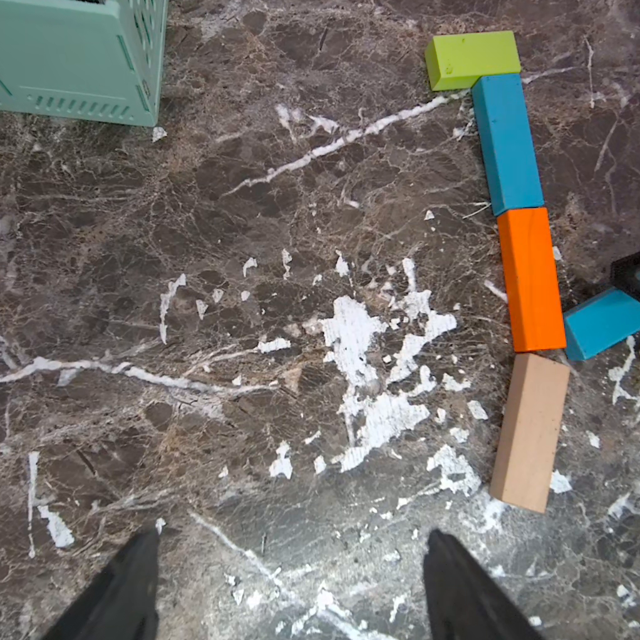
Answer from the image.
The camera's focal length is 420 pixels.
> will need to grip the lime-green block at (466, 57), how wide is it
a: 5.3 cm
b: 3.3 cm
b
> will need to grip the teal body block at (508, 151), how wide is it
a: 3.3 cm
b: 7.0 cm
a
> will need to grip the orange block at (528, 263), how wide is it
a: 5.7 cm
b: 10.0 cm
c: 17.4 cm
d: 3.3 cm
d
